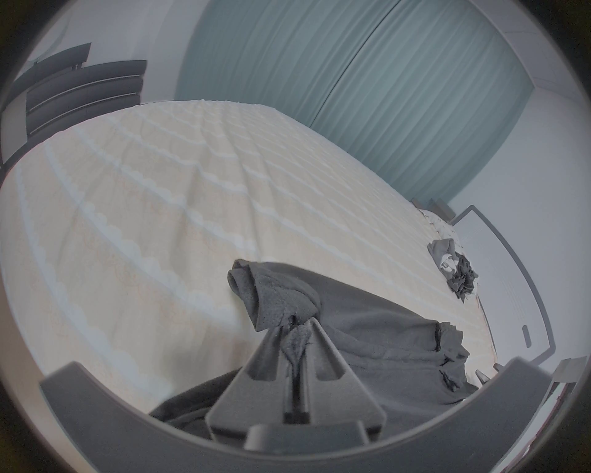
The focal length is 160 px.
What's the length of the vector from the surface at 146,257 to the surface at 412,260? ~560 mm.
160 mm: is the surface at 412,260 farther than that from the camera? Yep.
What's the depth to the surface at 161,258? ~120 mm.
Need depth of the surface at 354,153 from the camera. ~1367 mm.
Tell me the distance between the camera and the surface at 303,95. ~1131 mm.
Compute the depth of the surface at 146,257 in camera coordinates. ~113 mm.
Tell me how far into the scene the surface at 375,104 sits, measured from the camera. ~1038 mm.
